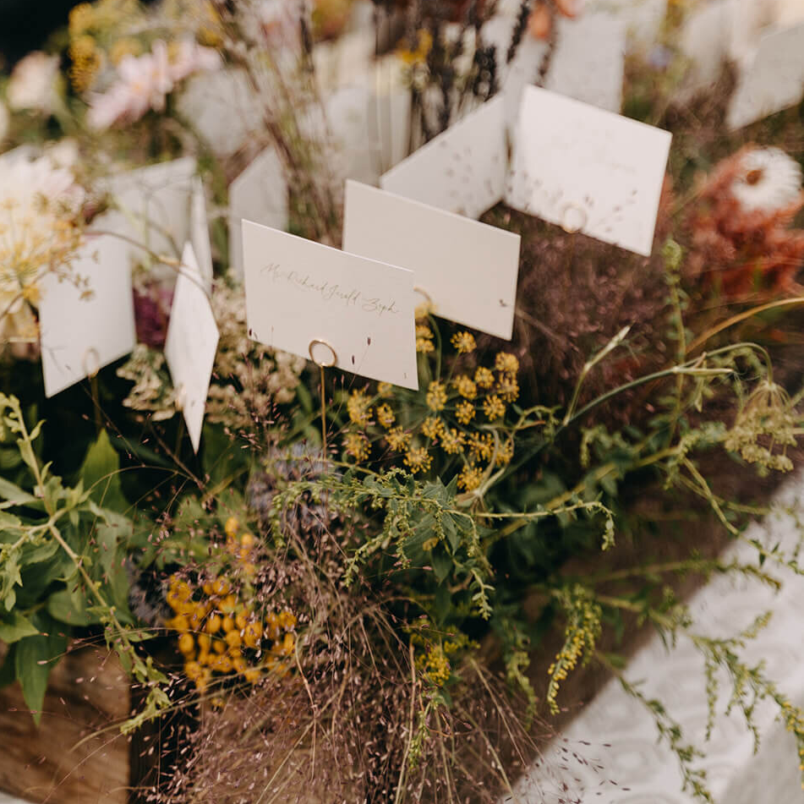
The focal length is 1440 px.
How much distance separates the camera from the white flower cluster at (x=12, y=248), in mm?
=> Roughly 699 millimetres from the viewpoint.
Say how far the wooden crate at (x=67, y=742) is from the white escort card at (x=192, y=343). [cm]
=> My estimate is 19.5 centimetres.
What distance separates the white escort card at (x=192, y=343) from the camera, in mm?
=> 677 millimetres or so.
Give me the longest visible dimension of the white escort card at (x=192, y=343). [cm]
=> Maybe 9.8 centimetres.
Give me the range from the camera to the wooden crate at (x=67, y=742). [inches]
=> The camera is 26.5 inches from the wooden crate at (x=67, y=742).
